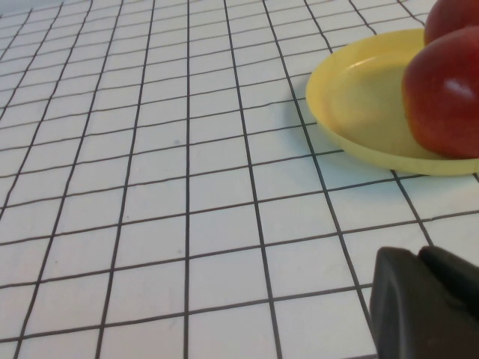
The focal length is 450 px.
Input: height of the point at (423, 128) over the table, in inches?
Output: ~1.5 inches.
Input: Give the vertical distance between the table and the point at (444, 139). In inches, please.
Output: ~1.3 inches.
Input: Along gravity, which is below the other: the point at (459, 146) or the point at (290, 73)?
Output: The point at (290, 73).
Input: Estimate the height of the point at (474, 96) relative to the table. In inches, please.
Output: ~2.6 inches.
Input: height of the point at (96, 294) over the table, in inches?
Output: ~0.0 inches.
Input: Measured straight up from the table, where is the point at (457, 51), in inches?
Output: ~3.2 inches.
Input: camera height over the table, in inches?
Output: ~8.7 inches.
